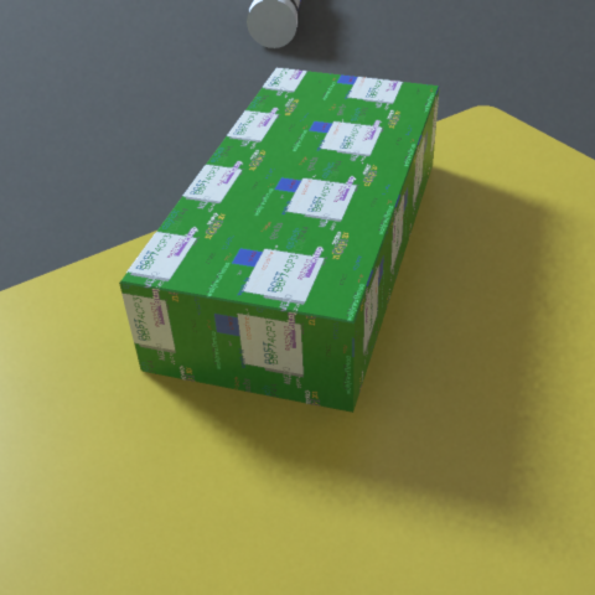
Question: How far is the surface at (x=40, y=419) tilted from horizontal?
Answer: 0°

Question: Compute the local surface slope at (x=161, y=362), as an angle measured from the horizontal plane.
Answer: 90°

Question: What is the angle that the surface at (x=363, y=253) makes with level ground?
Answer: 0°

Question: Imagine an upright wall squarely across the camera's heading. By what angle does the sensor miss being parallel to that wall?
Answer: 41°

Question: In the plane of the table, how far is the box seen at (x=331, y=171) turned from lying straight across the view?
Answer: 73°

